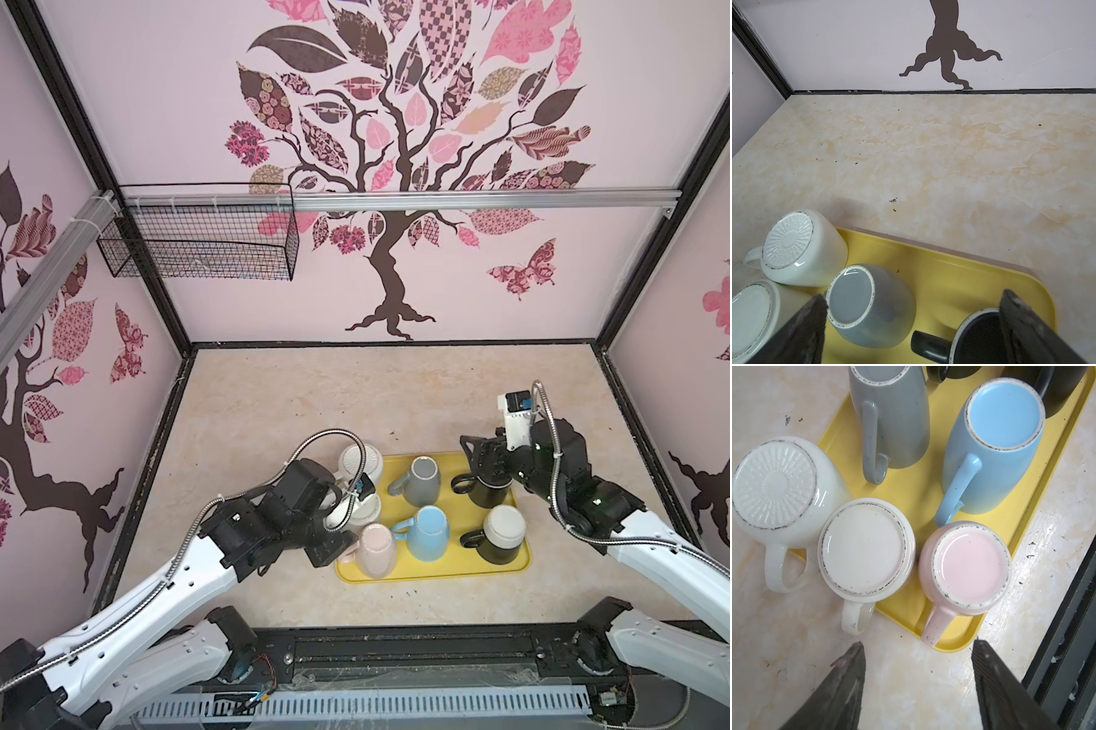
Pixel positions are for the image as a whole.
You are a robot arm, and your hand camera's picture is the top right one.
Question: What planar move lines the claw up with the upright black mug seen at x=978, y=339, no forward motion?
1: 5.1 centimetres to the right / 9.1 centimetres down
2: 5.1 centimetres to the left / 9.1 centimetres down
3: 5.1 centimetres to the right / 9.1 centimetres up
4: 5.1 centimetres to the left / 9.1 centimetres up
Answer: 1: 5.1 centimetres to the right / 9.1 centimetres down

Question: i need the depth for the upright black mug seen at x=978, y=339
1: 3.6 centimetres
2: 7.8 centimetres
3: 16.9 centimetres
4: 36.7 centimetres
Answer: 3: 16.9 centimetres

